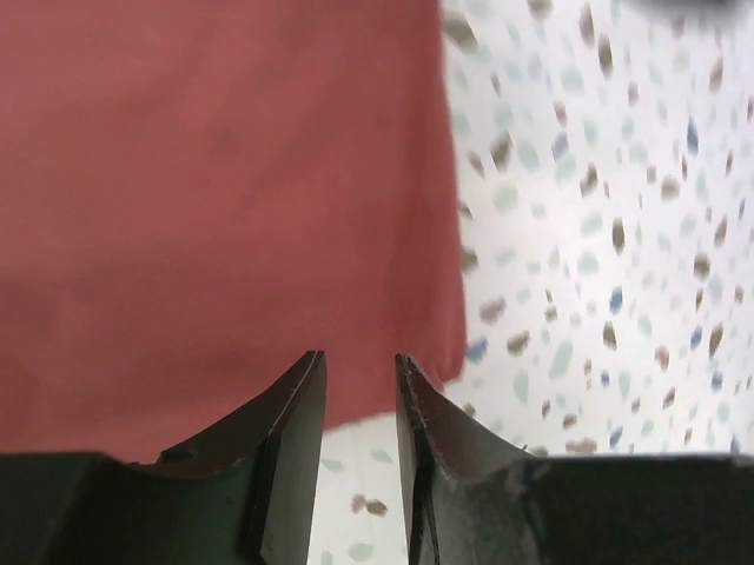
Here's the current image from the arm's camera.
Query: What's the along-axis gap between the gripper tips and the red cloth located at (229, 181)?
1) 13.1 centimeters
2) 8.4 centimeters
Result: 2
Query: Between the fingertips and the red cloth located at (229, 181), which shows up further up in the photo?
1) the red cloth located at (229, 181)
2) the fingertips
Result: 1
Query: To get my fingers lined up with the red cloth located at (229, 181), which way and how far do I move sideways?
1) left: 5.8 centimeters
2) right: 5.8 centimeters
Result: 1
